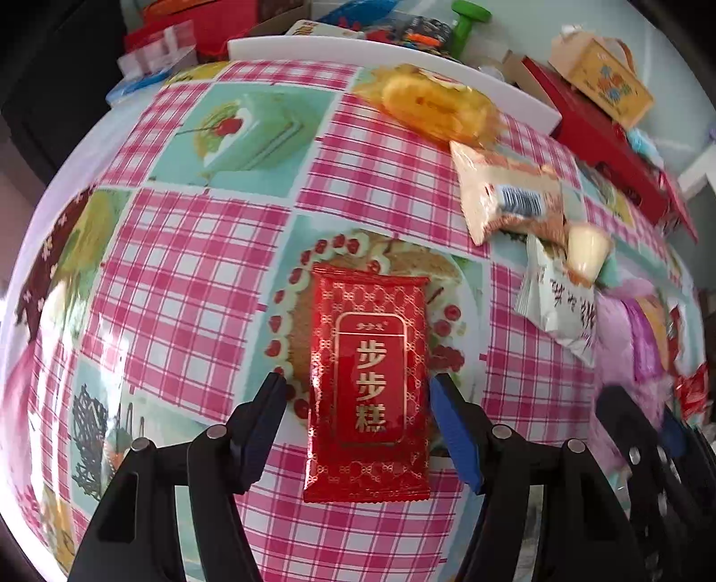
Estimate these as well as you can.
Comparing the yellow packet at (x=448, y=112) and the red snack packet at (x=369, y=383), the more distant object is the yellow packet.
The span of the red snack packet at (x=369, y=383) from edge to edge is 5.1 cm.
